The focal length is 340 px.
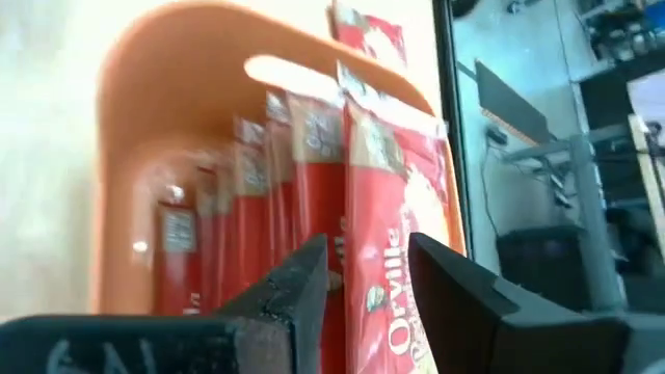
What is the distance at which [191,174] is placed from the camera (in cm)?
21.2

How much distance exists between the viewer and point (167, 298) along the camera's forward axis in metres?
0.186

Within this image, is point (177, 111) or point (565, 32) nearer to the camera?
point (177, 111)

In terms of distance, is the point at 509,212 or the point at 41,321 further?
the point at 509,212

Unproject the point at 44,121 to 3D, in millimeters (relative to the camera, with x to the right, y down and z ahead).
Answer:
(-154, -35, 178)

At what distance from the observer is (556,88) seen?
12.263 feet

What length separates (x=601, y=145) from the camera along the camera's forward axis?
225.3 centimetres

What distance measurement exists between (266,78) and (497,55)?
10.430 ft

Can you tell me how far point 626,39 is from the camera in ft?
13.680

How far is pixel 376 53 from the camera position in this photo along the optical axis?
0.362 m

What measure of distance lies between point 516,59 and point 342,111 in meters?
3.600

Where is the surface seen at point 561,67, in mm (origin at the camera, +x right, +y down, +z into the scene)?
(2699, -1442, 3997)

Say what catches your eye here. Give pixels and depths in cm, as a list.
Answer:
- bags (390,197): 13.8 cm
- bin (130,166): 19.3 cm

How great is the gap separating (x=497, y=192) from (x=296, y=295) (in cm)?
259.5

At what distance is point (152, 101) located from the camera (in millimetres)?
150

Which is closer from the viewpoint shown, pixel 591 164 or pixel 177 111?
pixel 177 111

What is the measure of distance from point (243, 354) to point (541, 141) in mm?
3650

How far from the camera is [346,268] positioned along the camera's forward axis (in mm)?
123
